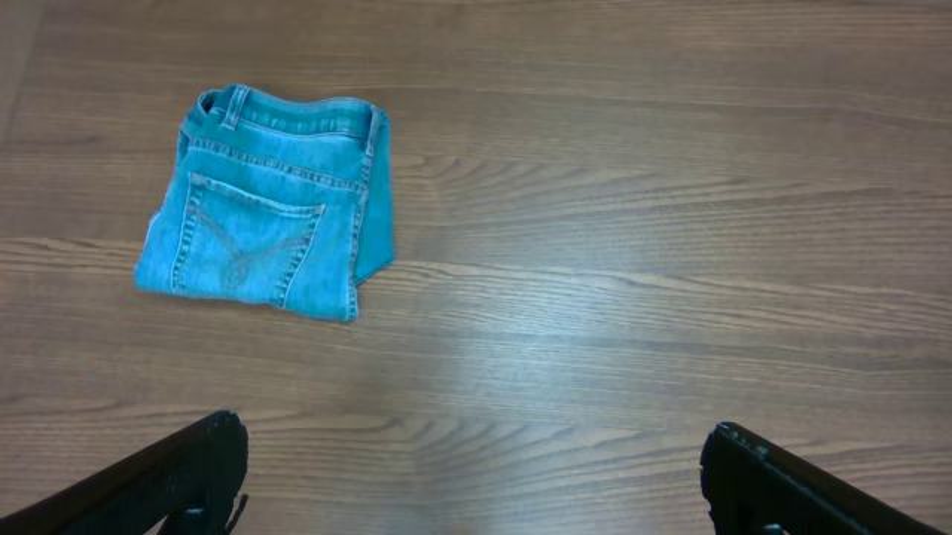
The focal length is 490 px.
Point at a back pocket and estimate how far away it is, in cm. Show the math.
Position in the image: (246, 232)
Edge pixels: (182, 231), (299, 261)
Size in pixels = sqrt((299 - 182)^2 + (261 - 231)^2) = 121 px
Physical size: about 11.7 cm
Depth = focal length * physical size / size in pixels = 490 * 11.7 / 121 = 47.4 cm
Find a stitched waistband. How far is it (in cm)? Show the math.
Position in the image: (342, 116)
Edge pixels: (199, 101), (377, 123)
Size in pixels = sqrt((377 - 199)^2 + (123 - 101)^2) = 179 px
Physical size: about 18.2 cm
Depth = focal length * physical size / size in pixels = 490 * 18.2 / 179 = 49.8 cm
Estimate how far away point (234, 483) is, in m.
0.09
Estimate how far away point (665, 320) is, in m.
0.51
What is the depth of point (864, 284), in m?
0.53
